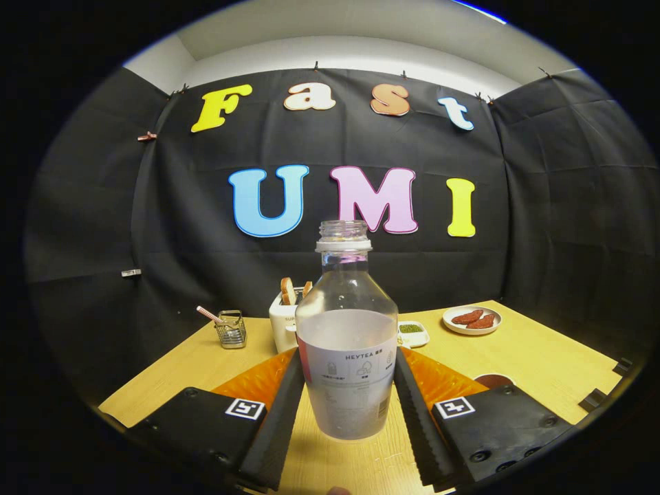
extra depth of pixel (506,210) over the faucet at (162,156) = not in the image
